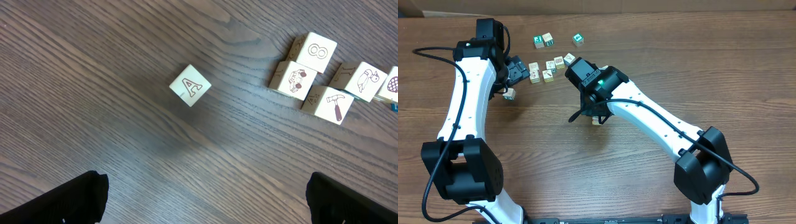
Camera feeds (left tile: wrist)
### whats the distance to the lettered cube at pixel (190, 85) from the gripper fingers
4.5 inches.

